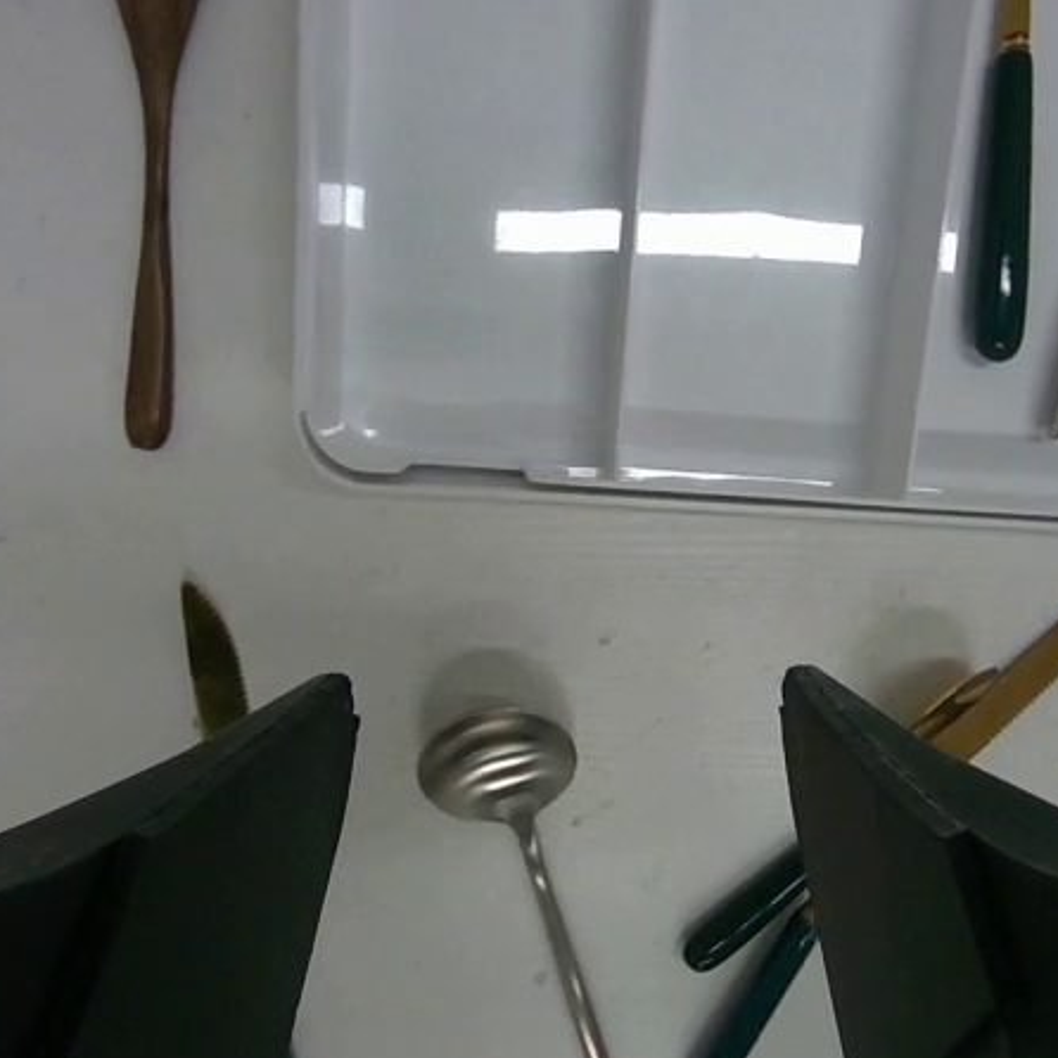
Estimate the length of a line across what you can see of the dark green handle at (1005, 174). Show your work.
True size ≈ 8.3 cm
Edge pixels: (998, 361), (1010, 51)
Size in pixels = √((1010 - 998)² + (361 - 51)²) = 310 px
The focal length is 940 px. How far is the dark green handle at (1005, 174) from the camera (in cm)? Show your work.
Depth = focal length × true size / size in pixels = 940 × 8.3 / 310 = 25.2 cm
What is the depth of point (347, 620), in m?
0.287
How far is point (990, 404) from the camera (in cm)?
28.2
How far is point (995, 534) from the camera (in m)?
0.297
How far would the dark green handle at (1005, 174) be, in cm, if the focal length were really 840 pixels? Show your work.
Depth = focal length × true size / size in pixels = 840 × 8.3 / 310 = 22.5 cm
